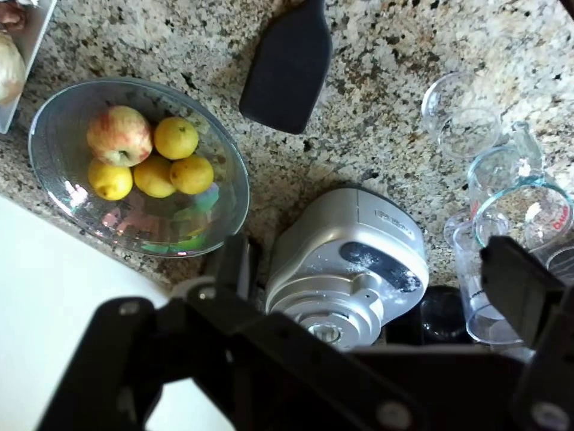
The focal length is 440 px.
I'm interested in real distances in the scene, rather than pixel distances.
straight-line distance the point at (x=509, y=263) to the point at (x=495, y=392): 7 cm.
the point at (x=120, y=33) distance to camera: 56 cm.
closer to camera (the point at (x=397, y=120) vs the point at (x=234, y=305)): The point at (x=234, y=305).
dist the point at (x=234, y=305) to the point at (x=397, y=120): 54 cm.
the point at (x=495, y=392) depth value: 8 cm.
